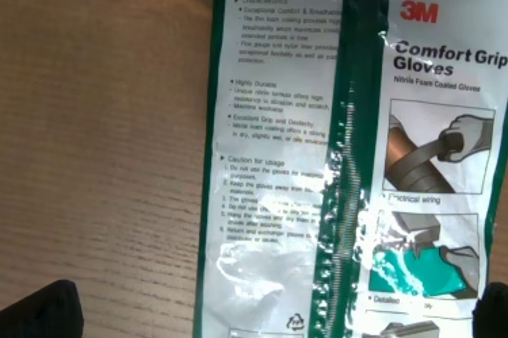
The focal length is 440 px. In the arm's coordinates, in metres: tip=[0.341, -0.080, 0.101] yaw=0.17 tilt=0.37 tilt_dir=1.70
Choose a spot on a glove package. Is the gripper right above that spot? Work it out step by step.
Glove package: at (377, 0)
Going straight down, the gripper lands at: (268, 210)
Gap right in the picture ≈ 0.044 m
Gap up in the picture ≈ 0.090 m
Picture right, in the arm's axes = (cos(yaw), sin(yaw)) = (cos(0.17), sin(0.17)) = (0.986, 0.169)
Picture up, in the arm's axes = (-sin(yaw), cos(yaw)) = (-0.169, 0.986)
Move = gap right × picture right + gap up × picture up = 0.044 × (0.986, 0.169) + 0.090 × (-0.169, 0.986) = (0.028, 0.096) m
Target = tip + move = (0.341, -0.080) + (0.028, 0.096) = (0.369, 0.016) m
Length of the move = √(0.028² + 0.096²) = 0.100 m
Lined up (within 0.02 m)? 0.100 ≥ 0.02, so no
